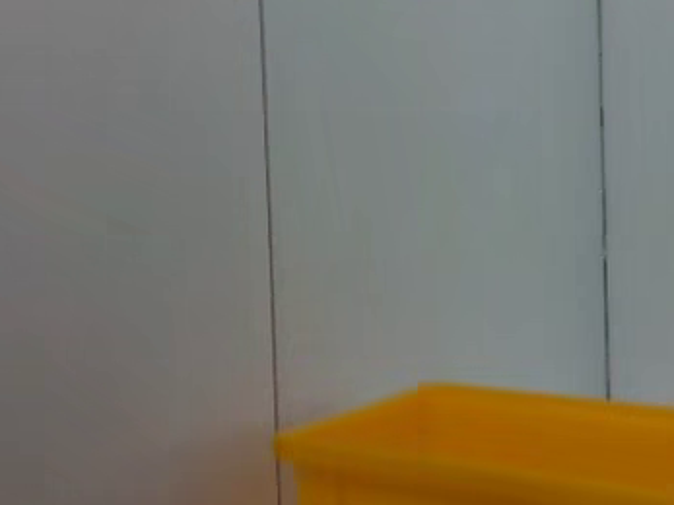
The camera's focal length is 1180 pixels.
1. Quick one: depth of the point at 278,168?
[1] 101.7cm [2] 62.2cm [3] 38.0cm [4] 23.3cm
2
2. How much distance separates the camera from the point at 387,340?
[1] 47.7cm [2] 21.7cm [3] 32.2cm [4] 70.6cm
4
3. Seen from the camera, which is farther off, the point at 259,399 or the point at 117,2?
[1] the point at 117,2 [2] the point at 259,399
2
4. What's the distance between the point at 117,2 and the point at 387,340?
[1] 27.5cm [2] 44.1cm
1
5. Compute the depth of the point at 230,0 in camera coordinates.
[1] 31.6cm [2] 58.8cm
2
